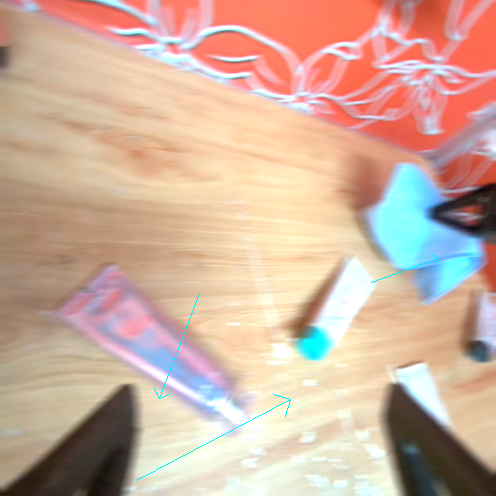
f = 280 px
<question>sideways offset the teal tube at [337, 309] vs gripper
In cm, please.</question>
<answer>right by 9.1 cm</answer>
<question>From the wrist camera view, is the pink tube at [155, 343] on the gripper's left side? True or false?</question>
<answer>true</answer>
